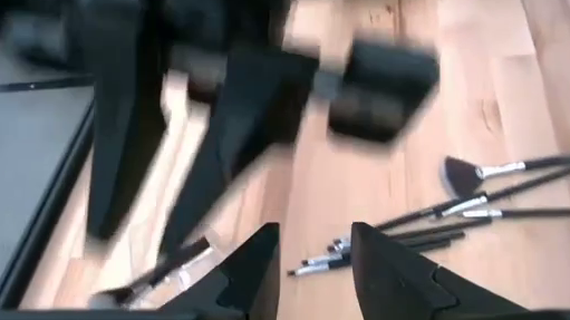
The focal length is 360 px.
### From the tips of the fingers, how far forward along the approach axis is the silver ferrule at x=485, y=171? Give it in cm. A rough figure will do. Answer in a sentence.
The forward distance from the fingertips along the approach axis to the silver ferrule at x=485, y=171 is 21 centimetres.

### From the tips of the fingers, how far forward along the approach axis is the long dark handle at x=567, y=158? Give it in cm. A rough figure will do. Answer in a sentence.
The forward distance from the fingertips along the approach axis to the long dark handle at x=567, y=158 is 21 centimetres.

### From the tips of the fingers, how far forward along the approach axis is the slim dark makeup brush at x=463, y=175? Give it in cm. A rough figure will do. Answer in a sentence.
The forward distance from the fingertips along the approach axis to the slim dark makeup brush at x=463, y=175 is 22 centimetres.

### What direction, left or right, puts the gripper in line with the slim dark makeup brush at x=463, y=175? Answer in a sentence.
With the gripper as reference, the slim dark makeup brush at x=463, y=175 sits to the right.

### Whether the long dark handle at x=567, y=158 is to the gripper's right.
yes

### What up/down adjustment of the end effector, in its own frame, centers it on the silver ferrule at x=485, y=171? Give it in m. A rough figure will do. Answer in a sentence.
The gripper's vertical error to the silver ferrule at x=485, y=171, expressed in its own frame, is 0.05 metres down.

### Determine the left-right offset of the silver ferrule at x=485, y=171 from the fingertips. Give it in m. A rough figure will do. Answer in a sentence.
The left-right offset of the silver ferrule at x=485, y=171 with respect to the end effector is 0.17 metres to the right.

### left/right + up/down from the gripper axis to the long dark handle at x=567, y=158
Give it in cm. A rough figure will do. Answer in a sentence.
To center the long dark handle at x=567, y=158 on the tool axis, the gripper moves 24 centimetres to the right and 4 centimetres down.

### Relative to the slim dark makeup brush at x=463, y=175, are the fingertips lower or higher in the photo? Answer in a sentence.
The fingertips are lower in the photo.

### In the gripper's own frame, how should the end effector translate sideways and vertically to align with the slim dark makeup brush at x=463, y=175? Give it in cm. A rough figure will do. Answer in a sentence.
To line the gripper up with the slim dark makeup brush at x=463, y=175 in its own frame, it should move 15 centimetres to the right and 5 centimetres down.

